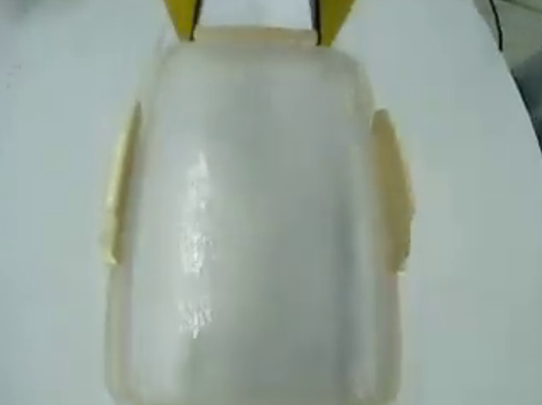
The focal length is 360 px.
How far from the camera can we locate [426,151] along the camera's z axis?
0.928 feet

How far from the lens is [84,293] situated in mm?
257

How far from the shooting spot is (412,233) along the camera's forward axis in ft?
0.842

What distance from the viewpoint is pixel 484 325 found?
22.5cm

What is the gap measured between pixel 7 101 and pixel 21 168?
0.131 metres

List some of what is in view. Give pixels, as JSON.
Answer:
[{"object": "container", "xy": [252, 241]}]

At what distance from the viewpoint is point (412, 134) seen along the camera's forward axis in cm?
29.0

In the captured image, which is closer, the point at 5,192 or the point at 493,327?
the point at 493,327

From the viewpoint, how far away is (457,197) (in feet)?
0.871

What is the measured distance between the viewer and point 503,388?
0.204 m

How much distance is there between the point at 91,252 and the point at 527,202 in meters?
0.375

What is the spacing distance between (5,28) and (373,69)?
0.592 meters

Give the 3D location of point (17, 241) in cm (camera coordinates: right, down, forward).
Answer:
(-23.9, 2.8, 28.1)

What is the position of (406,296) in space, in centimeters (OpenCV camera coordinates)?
(9.7, 6.4, 23.9)

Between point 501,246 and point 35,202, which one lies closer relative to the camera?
point 501,246

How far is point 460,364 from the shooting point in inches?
8.48

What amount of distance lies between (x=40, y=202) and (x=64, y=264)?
2.93 inches
